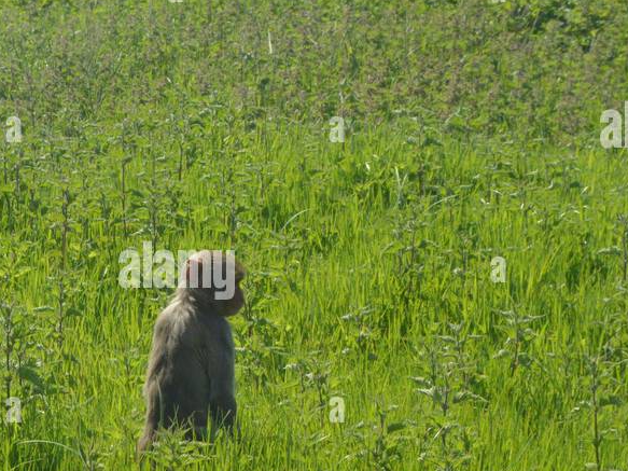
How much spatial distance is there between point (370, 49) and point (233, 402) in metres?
9.85

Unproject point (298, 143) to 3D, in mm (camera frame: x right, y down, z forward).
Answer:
(-157, -886, 10954)

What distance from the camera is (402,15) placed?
17267 mm

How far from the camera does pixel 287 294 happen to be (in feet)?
26.3

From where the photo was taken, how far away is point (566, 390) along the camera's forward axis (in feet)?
23.4

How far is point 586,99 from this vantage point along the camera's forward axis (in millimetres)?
14377

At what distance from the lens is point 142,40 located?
1563 cm

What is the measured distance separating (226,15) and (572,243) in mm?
8745

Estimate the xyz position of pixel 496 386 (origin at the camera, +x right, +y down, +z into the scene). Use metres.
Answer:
(1.15, 0.97, 7.20)

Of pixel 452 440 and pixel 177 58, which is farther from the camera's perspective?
pixel 177 58

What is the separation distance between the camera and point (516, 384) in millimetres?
7192

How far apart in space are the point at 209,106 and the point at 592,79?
580cm

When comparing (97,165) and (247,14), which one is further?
(247,14)

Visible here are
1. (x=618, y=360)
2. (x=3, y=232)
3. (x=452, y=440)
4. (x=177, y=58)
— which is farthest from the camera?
(x=177, y=58)

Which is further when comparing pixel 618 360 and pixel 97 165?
pixel 97 165

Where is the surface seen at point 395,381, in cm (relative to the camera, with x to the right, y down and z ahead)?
(52, 93, 715)

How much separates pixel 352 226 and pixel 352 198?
1.72 feet

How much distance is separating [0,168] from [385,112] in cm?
507

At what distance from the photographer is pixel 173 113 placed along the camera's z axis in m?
11.9

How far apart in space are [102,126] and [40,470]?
6.64 meters

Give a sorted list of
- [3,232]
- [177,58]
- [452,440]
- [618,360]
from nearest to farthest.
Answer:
1. [452,440]
2. [618,360]
3. [3,232]
4. [177,58]

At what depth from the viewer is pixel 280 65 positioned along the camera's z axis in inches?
559

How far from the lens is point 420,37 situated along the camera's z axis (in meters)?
16.1
